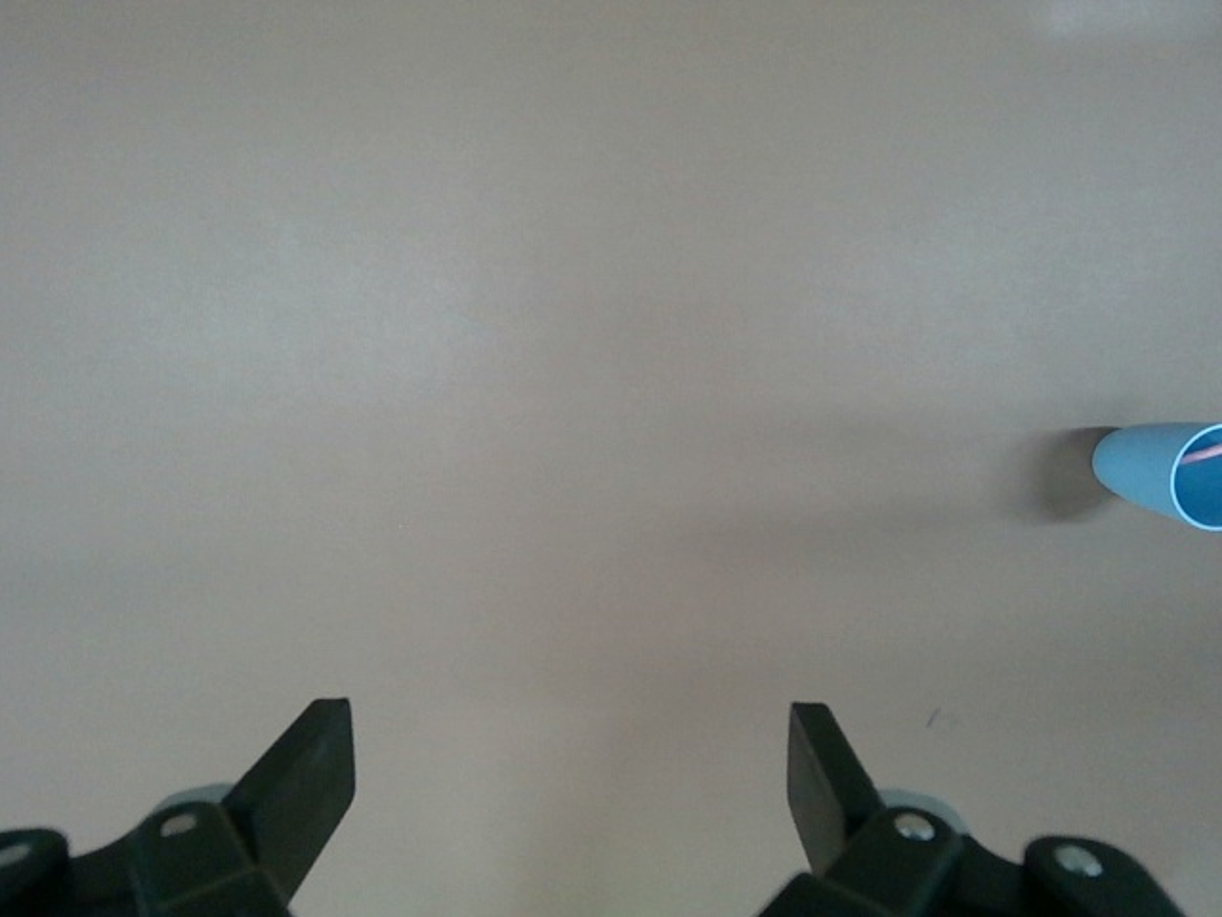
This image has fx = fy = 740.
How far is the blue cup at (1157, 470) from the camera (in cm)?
57.7
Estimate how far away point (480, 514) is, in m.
0.62
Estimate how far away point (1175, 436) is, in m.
0.54
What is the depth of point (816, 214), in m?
0.60
